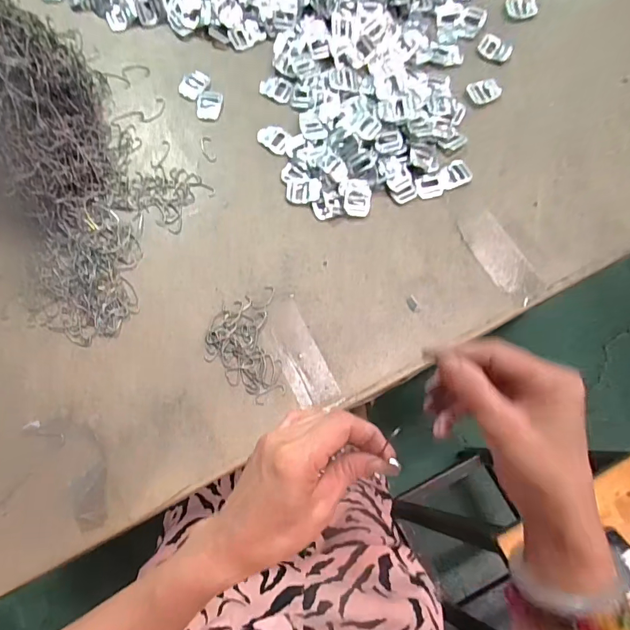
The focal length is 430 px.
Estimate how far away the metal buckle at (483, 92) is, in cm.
51.0
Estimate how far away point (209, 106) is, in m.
0.519
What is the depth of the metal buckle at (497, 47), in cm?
52.5
